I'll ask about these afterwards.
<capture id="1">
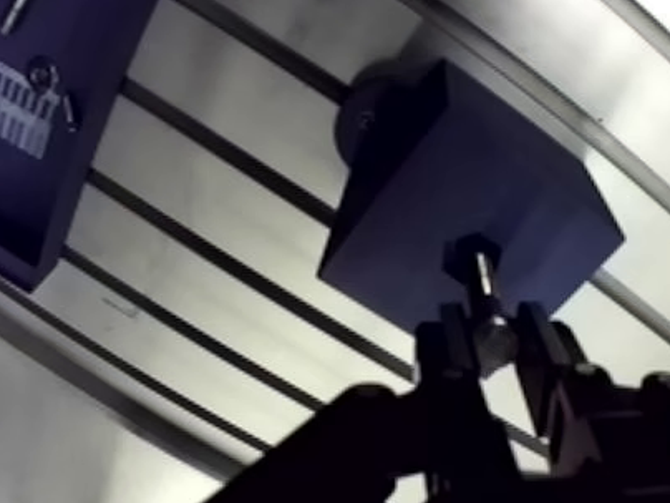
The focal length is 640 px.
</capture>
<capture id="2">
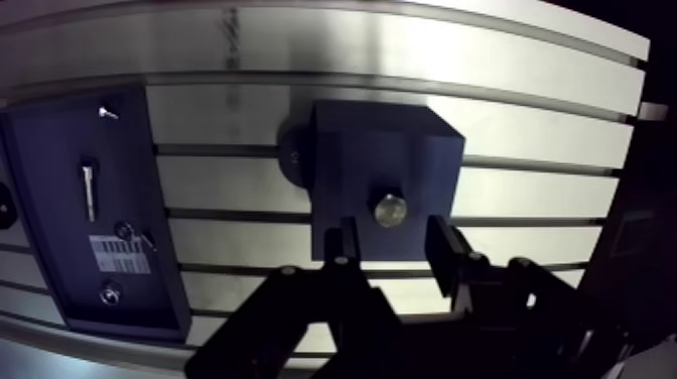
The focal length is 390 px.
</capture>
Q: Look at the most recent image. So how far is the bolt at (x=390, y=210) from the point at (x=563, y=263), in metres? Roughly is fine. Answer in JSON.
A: {"answer_m": 0.25}
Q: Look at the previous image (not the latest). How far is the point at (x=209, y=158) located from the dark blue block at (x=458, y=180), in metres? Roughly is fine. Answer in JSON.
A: {"answer_m": 0.13}
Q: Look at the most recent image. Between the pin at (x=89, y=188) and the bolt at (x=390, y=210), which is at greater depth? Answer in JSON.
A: {"answer": "pin"}
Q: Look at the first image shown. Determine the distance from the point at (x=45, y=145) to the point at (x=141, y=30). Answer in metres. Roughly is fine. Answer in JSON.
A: {"answer_m": 0.08}
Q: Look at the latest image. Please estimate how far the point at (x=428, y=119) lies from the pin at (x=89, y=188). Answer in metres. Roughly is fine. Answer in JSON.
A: {"answer_m": 0.23}
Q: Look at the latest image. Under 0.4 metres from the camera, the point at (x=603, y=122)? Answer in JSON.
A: {"answer": true}
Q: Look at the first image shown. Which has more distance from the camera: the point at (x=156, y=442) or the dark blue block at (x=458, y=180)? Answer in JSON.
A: {"answer": "point at (x=156, y=442)"}
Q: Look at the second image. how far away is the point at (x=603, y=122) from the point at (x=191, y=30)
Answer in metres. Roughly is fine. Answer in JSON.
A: {"answer_m": 0.32}
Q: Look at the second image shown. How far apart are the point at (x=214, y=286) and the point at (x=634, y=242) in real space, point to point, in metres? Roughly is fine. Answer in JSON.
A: {"answer_m": 2.15}
